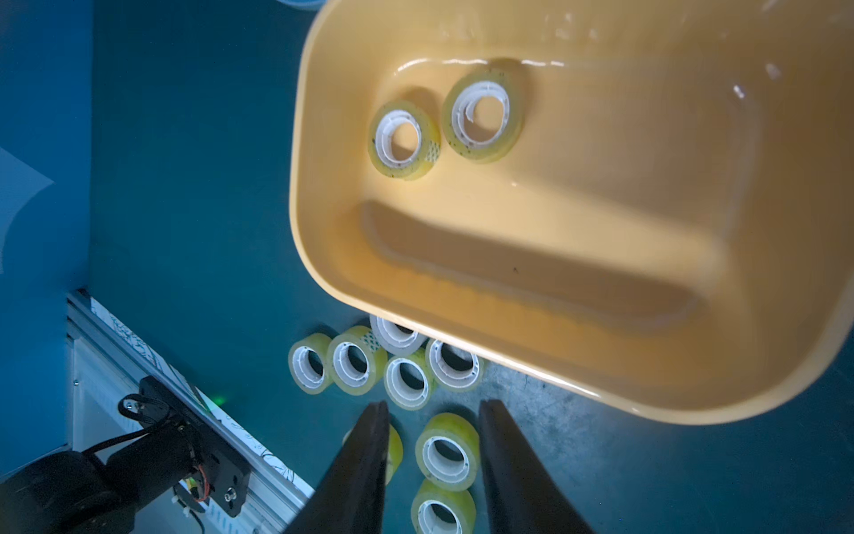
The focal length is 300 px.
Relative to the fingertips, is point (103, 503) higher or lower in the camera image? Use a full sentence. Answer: Point (103, 503) is lower in the camera image.
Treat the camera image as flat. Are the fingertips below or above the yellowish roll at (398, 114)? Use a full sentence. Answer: The fingertips appear below the yellowish roll at (398, 114) in the camera image.
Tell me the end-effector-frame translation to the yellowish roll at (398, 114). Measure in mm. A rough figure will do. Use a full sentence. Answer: I can touch the yellowish roll at (398, 114) with my fingertips by moving 19 mm left, 80 mm up and 151 mm forward.
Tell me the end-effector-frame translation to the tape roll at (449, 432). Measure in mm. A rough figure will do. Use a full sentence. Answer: I can touch the tape roll at (449, 432) with my fingertips by moving 17 mm right, 117 mm down and 82 mm forward.
